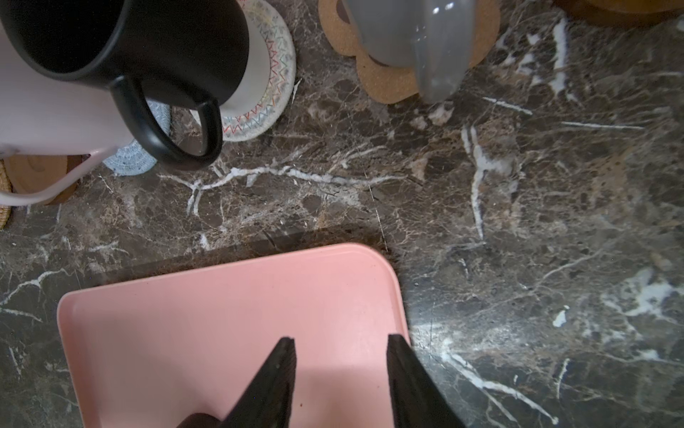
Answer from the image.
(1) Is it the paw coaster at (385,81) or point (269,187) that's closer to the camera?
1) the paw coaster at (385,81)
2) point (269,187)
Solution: 1
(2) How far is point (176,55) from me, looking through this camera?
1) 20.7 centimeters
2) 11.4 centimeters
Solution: 2
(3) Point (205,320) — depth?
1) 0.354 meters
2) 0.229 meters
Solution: 2
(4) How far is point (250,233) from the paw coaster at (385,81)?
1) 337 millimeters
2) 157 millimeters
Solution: 2
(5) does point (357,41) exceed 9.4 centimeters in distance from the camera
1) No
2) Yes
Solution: 2
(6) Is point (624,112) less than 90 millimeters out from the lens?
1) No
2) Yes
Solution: 1
